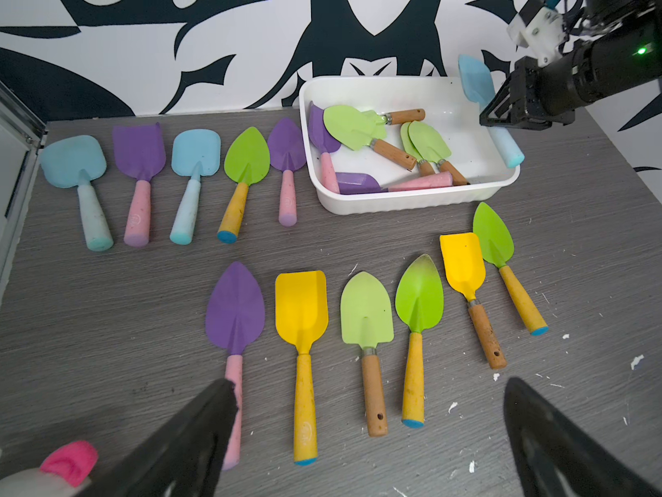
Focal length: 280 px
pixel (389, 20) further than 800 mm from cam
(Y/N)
N.

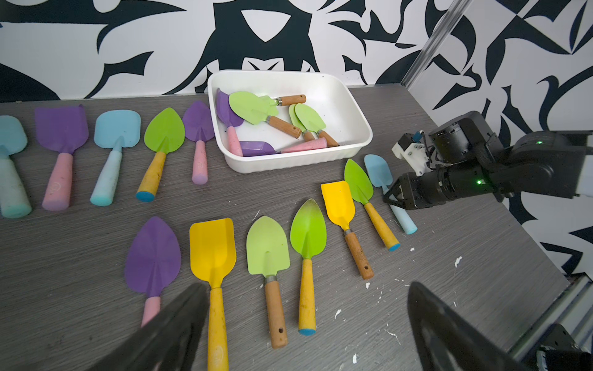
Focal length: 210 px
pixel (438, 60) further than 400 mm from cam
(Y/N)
Y.

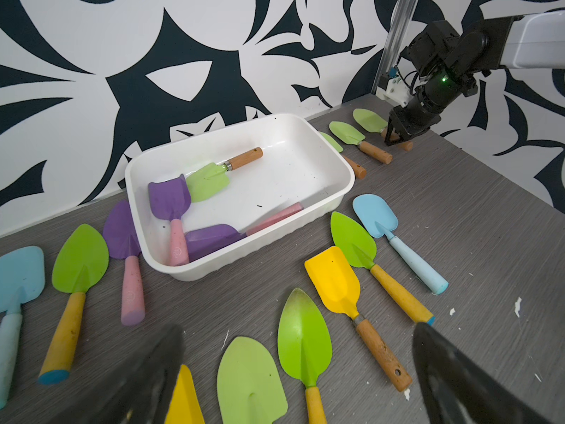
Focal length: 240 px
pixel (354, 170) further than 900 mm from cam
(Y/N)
N.

